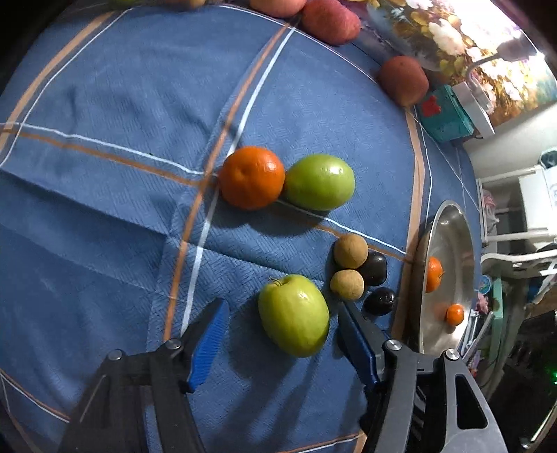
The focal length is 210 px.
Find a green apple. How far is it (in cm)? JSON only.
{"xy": [292, 307], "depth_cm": 10.5}
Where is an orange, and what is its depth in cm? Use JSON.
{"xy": [252, 175], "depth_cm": 10.4}
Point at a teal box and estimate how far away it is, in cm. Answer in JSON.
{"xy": [441, 114], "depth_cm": 22.1}
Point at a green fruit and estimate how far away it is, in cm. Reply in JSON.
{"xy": [320, 181], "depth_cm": 11.5}
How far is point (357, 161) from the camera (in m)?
0.170
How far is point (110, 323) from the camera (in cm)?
8.7
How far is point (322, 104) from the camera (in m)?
0.159
